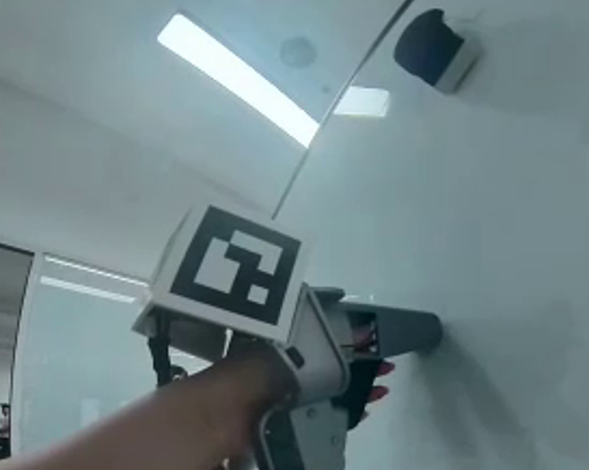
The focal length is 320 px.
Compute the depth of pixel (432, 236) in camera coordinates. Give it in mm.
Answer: 269
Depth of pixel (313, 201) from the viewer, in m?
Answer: 0.611
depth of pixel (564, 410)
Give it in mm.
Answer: 114
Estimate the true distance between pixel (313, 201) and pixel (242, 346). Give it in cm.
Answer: 44.3
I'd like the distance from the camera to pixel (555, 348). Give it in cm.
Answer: 13.2
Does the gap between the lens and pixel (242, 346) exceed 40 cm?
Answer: no
